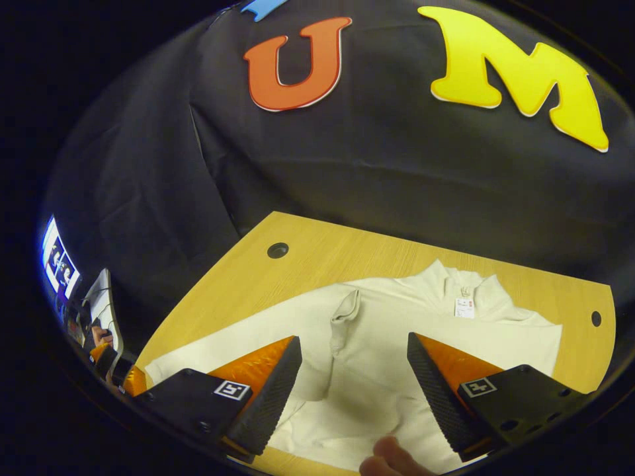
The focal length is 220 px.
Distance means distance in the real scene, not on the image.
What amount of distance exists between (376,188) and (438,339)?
37.1 cm

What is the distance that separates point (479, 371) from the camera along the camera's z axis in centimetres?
6.2

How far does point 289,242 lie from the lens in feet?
1.81

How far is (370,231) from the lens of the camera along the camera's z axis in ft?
1.75

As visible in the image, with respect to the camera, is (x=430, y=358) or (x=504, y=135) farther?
(x=504, y=135)

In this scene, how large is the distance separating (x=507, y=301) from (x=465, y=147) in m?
0.35

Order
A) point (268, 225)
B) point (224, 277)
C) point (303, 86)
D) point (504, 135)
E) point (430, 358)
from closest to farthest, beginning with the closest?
point (430, 358) < point (504, 135) < point (303, 86) < point (224, 277) < point (268, 225)

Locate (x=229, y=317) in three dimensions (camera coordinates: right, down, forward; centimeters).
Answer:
(-19.1, 18.3, 38.8)

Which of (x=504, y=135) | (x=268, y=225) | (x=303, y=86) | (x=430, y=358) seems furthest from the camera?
(x=268, y=225)

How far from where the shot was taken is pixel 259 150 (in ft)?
1.79

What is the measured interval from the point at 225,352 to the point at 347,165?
50.3 cm

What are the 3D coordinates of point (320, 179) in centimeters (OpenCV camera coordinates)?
(0.4, -16.7, 51.4)

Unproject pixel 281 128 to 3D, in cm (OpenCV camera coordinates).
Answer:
(-10.1, -30.5, 45.5)

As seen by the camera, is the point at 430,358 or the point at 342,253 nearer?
the point at 430,358

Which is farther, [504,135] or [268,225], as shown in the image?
[268,225]

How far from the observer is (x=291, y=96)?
1.231 feet

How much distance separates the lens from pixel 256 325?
359 millimetres

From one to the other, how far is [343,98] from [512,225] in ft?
1.53

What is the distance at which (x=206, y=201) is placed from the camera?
72.9 cm

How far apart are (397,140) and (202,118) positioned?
25.38 inches

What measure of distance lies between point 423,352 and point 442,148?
372mm

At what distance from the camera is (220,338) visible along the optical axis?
0.34 metres

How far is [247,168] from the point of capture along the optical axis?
2.067ft
